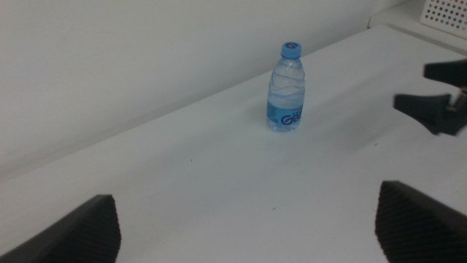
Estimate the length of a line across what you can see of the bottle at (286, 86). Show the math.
Actual span ≈ 6.0 cm
Edges: (269, 86), (304, 88)
Span in the image = √((304 - 269)² + (88 - 86)²) = 35 px
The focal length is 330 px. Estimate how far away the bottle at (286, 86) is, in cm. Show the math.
Distance from the camera = focal length · actual span / span in the image = 330 · 6.0 / 35 = 56.6 cm
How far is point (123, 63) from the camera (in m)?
0.610
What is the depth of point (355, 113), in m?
0.650
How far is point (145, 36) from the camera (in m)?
0.605
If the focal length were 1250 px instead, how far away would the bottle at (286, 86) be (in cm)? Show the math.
Distance from the camera = focal length · actual span / span in the image = 1250 · 6.0 / 35 = 214.3 cm
